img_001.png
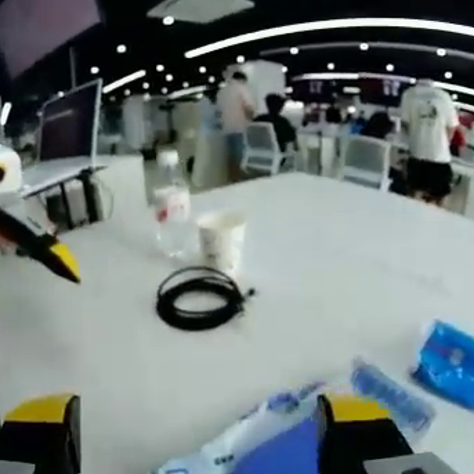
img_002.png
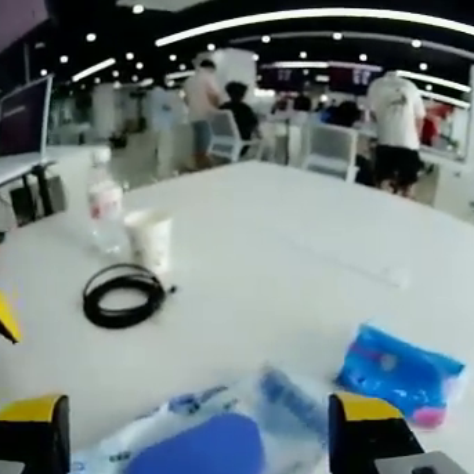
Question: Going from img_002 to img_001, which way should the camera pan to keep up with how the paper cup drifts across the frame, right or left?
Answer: Right.

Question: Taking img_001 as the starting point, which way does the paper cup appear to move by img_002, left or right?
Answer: Left.

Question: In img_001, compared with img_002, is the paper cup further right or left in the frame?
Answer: Right.

